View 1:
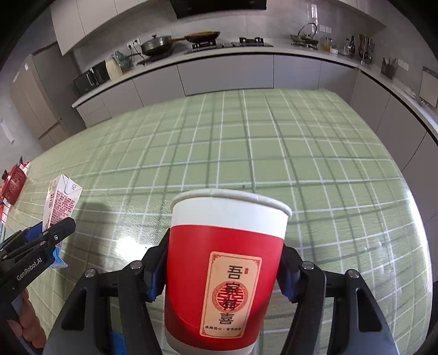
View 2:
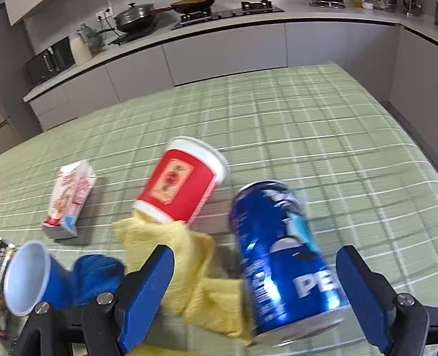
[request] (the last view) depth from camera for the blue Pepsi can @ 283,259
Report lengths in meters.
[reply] The camera is 0.123 metres from the blue Pepsi can @ 283,259.
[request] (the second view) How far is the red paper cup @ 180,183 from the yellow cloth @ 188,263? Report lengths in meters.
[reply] ~0.068 metres
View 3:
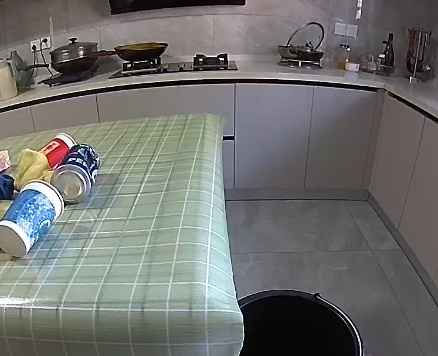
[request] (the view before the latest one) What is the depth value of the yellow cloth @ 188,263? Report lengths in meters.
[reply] 0.152 metres.
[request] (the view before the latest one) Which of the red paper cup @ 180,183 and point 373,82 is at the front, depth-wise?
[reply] The red paper cup @ 180,183, it seems.
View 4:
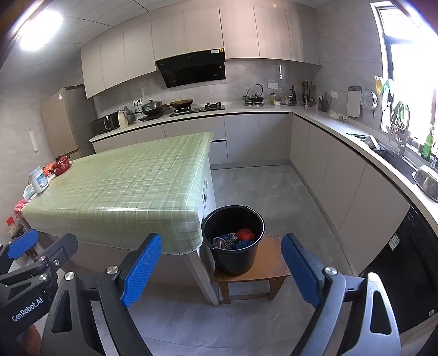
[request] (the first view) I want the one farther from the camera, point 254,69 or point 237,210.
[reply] It would be point 254,69.
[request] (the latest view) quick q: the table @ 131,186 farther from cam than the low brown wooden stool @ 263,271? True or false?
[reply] False.
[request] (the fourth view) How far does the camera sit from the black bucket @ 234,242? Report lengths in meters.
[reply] I'd estimate 0.639 metres.
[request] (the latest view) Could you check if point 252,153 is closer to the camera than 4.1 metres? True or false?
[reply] True.
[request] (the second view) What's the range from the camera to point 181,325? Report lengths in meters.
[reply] Somewhere near 0.165 metres.
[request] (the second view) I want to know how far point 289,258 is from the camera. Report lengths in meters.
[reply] About 0.122 metres.
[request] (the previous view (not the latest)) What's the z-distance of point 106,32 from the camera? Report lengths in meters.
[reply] I'd say 2.252 metres.
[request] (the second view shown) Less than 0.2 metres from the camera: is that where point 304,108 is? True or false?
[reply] False.
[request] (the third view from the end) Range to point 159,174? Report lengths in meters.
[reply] Its depth is about 0.204 metres.
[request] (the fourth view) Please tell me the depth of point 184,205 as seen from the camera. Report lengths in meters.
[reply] That's 0.427 metres.
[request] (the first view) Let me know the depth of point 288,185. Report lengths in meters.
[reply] Its depth is about 0.150 metres.
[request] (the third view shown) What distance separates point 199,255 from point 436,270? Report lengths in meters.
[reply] It comes to 1.417 metres.
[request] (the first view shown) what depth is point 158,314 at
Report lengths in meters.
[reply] Somewhere near 0.098 metres.
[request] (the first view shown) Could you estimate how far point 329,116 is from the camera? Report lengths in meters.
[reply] About 0.211 metres.
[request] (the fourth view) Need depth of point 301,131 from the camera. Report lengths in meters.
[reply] Roughly 1.669 metres from the viewpoint.
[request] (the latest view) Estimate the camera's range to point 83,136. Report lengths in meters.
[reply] Roughly 1.980 metres from the viewpoint.
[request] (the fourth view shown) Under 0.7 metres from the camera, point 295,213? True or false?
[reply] False.
